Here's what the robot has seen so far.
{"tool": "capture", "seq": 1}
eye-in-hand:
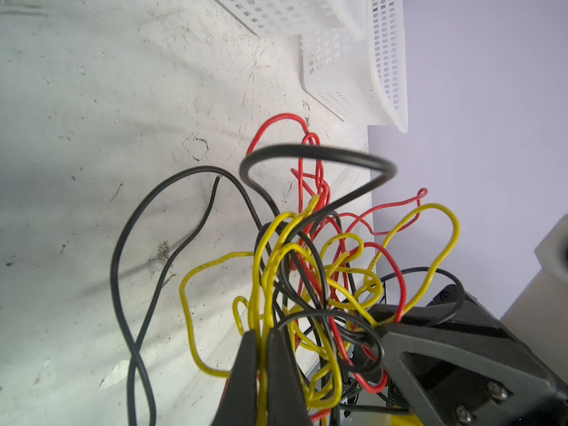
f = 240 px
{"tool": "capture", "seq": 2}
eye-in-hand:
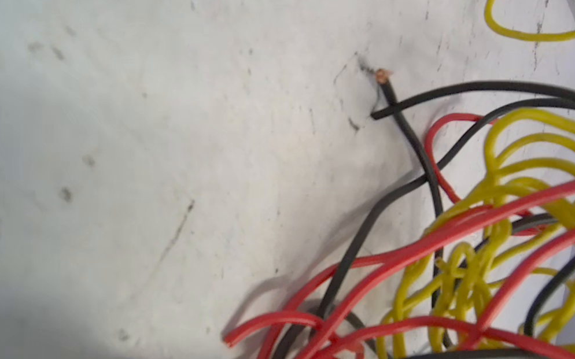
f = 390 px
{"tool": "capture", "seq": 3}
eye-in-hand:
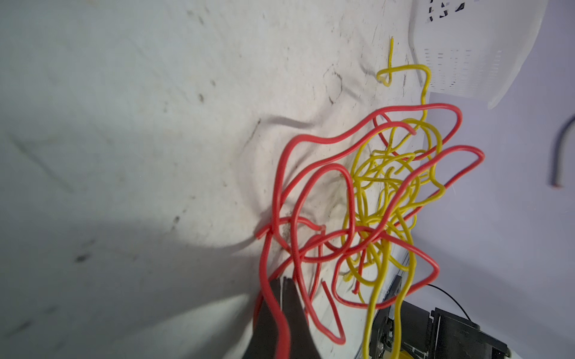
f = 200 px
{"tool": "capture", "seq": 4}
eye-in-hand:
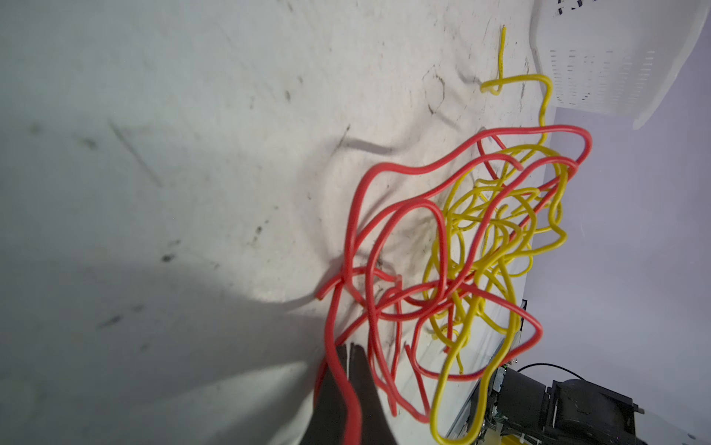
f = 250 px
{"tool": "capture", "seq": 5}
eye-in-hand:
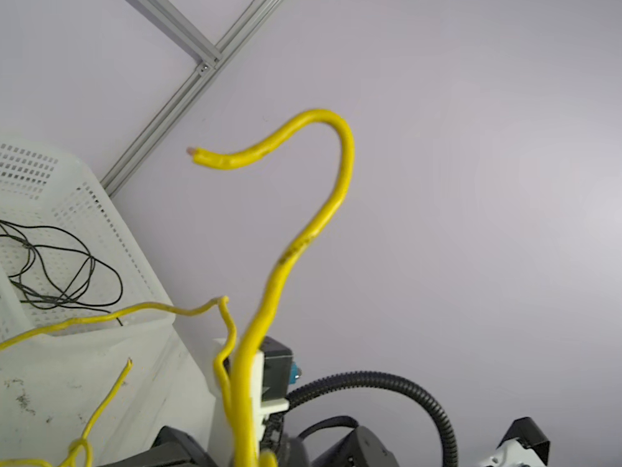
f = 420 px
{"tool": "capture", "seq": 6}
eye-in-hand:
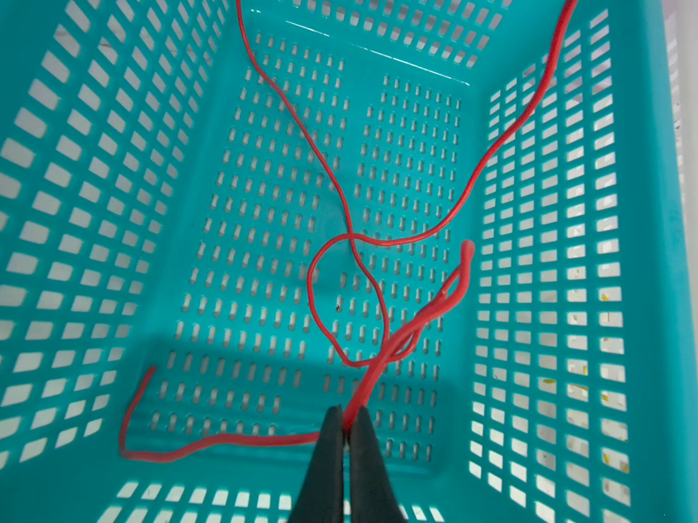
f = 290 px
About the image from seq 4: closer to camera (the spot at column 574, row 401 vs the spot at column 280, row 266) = the spot at column 280, row 266
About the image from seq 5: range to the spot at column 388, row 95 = 787 millimeters
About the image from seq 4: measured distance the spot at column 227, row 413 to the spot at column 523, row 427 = 420 millimeters
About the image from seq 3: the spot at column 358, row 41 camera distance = 142 millimeters
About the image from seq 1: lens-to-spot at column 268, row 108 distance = 278 millimeters
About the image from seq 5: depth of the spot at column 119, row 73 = 727 millimeters
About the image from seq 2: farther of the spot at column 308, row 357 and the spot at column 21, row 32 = the spot at column 308, row 357
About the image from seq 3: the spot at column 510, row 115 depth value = 495 millimeters
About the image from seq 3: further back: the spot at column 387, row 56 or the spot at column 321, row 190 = the spot at column 387, row 56
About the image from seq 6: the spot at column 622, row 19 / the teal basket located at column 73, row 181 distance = 266 millimeters
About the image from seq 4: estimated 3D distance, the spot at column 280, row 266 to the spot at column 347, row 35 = 70 millimeters
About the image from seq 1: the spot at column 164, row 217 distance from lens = 167 millimeters
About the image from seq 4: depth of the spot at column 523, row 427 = 326 millimeters
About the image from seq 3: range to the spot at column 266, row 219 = 91 millimeters
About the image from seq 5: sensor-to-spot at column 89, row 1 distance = 590 millimeters
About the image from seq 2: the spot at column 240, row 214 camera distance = 89 millimeters
